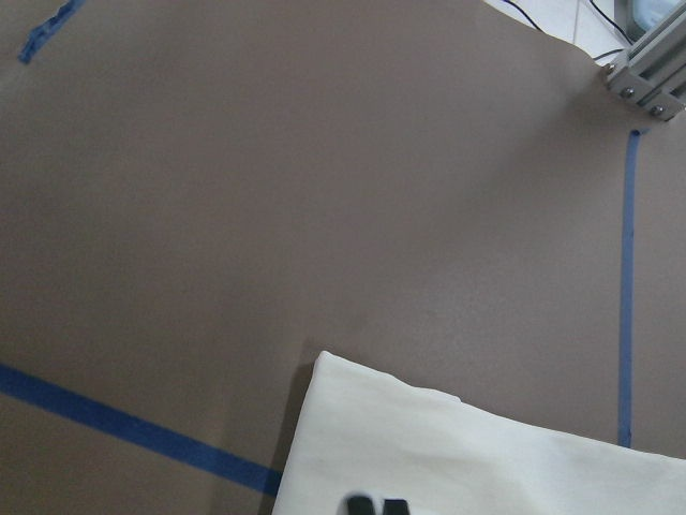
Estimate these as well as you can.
Prompt: Tell me the distance from the viewpoint to point (189, 117). Report lengths in cm.
Response: 28.7 centimetres

Prompt: Which sits in front relative to the camera, point (274, 359) or point (649, 357)?
Response: Point (274, 359)

Prompt: Give me the depth of point (293, 145). Report lengths in cm.
Response: 30.2 centimetres

Prompt: What's the range from the camera to point (295, 369)? Report lengths in cm.
Response: 24.6 centimetres

Prompt: Point (507, 90) is how far from the camera? Report lengths in cm.
Response: 39.1 centimetres

